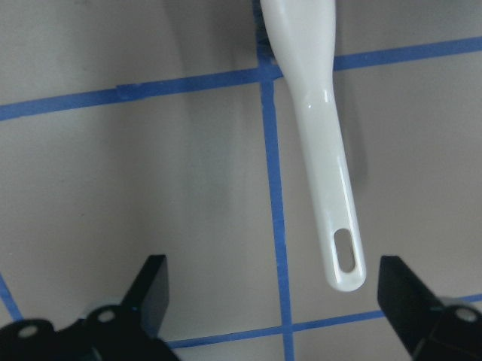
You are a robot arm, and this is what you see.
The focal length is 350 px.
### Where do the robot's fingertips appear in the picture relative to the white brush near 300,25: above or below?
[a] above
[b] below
[b] below

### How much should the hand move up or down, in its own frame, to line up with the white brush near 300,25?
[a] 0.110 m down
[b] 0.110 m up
[b] 0.110 m up

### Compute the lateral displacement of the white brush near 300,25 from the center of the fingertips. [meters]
0.014 m right

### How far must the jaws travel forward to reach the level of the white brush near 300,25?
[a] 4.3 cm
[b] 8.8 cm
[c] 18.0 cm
[a] 4.3 cm

